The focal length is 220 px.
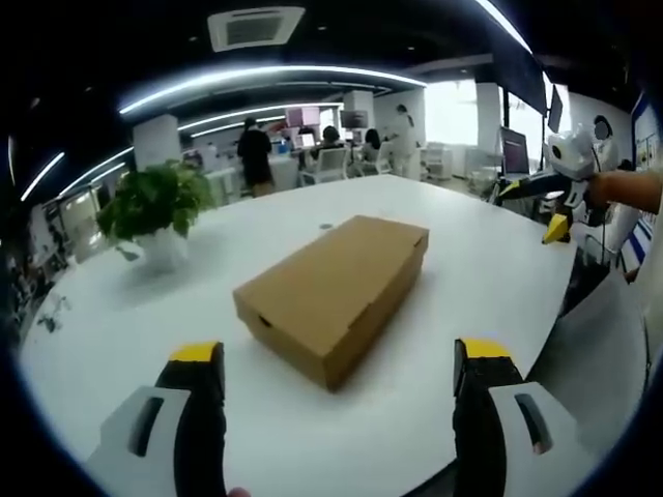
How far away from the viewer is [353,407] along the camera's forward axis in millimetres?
197

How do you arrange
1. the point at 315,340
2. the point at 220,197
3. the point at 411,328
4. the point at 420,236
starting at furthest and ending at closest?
the point at 220,197, the point at 420,236, the point at 411,328, the point at 315,340

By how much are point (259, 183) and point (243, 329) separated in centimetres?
270.4

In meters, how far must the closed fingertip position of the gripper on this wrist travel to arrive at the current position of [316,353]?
0.067

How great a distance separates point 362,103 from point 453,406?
272.20 inches

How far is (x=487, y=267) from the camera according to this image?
39.5cm

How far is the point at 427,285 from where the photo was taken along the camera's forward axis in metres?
0.375

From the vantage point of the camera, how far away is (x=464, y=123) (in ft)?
12.919

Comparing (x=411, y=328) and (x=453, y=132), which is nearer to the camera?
(x=411, y=328)

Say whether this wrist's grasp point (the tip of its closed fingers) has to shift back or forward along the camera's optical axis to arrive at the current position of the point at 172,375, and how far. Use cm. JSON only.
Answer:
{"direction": "back", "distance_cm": 6.7}

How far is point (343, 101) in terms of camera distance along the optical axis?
5.701 meters

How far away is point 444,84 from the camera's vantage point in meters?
3.906

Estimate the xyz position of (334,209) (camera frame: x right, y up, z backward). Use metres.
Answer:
(-0.020, 0.131, -0.770)

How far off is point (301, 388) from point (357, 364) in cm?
7.7

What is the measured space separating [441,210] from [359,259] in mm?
547

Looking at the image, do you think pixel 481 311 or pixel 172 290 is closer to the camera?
pixel 481 311

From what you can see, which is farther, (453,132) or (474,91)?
(453,132)

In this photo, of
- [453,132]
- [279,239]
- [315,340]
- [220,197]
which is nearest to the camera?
[315,340]

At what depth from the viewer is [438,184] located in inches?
160.08

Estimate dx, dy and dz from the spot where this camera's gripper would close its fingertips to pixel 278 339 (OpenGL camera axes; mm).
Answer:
(-65, -50, -93)

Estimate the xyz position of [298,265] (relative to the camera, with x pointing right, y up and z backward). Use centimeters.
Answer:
(-5.6, -2.6, -29.8)

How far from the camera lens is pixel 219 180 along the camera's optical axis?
273.8 centimetres

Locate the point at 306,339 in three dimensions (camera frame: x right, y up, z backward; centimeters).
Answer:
(-3.1, -8.5, -18.7)

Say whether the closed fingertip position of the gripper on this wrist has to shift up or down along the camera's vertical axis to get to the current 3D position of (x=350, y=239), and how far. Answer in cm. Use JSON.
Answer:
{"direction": "up", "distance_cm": 6.2}

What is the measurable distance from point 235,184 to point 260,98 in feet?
12.655

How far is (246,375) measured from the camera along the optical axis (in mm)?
235

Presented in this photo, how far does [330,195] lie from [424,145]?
4.597 m
